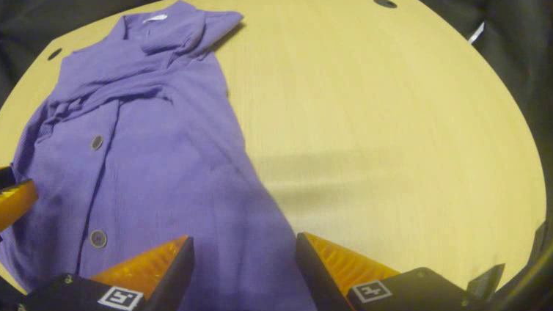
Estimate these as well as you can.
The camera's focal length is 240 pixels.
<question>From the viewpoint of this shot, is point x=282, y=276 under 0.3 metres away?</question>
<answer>yes</answer>
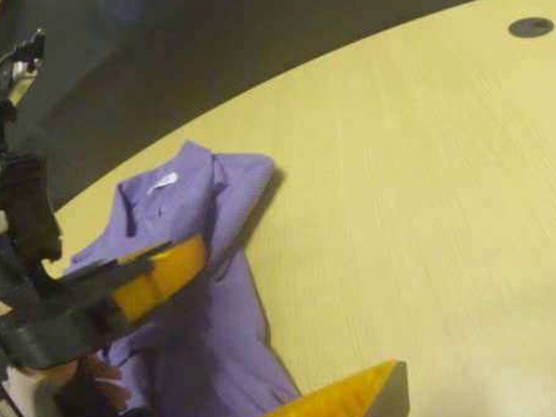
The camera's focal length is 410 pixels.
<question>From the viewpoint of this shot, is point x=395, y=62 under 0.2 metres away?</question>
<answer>no</answer>
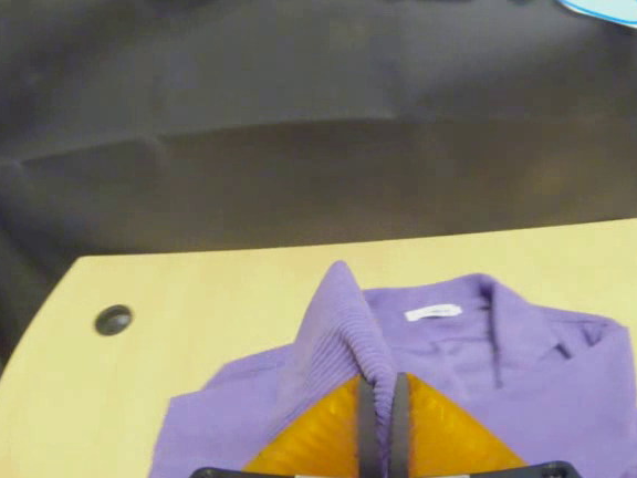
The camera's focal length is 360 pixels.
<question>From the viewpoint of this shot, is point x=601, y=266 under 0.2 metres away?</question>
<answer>no</answer>
